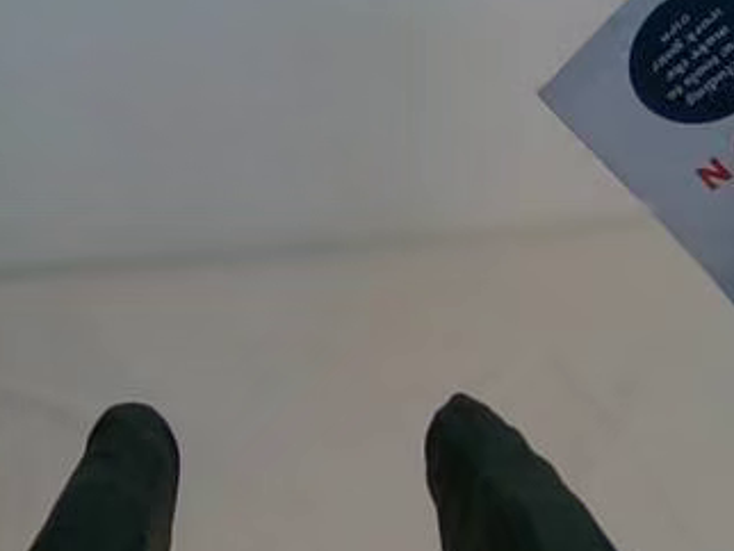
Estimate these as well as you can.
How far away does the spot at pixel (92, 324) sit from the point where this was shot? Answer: 34.2 inches
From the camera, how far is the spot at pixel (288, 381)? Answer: 31.1 inches
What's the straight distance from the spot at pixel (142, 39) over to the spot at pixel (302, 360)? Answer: 13.7 inches
